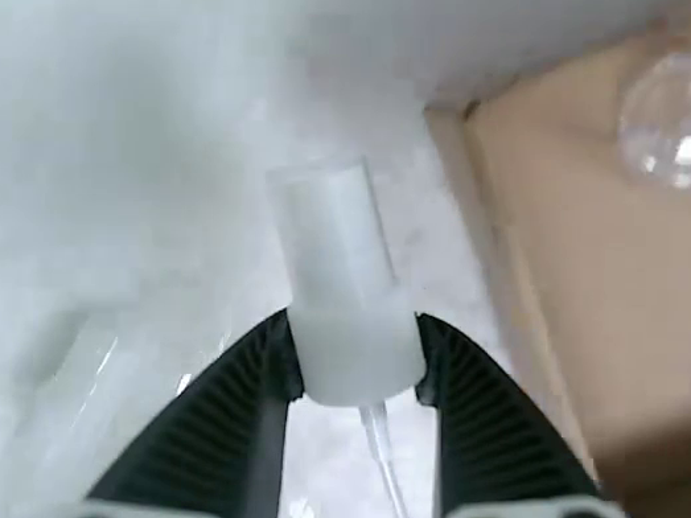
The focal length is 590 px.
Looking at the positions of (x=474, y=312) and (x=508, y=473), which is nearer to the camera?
(x=508, y=473)

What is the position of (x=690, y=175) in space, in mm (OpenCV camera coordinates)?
(112, -27, 188)

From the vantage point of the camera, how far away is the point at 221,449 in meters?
0.096

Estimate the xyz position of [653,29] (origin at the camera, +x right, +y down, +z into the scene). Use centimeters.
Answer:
(9.3, -6.9, 17.6)

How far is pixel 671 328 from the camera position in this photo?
19.8cm

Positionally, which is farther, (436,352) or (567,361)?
(567,361)

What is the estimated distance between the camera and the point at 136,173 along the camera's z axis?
0.184 meters

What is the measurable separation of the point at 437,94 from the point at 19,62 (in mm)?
121

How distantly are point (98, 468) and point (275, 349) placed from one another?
0.114 m

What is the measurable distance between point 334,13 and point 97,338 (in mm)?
123

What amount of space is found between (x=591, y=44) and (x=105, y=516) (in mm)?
174

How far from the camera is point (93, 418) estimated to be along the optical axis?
7.74 inches

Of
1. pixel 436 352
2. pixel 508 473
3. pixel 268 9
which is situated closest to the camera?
pixel 508 473

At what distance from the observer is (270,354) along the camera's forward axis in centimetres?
11.7

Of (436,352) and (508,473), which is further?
(436,352)

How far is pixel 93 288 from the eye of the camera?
0.622ft

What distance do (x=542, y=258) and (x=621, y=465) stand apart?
8.3 centimetres

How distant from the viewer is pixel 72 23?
0.176 m

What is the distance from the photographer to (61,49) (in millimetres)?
177

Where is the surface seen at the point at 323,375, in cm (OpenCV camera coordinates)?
(-0.5, 2.4, 12.2)

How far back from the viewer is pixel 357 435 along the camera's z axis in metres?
0.199

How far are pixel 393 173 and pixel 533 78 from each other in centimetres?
5.2

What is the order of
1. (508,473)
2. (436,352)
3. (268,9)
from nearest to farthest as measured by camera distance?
(508,473), (436,352), (268,9)
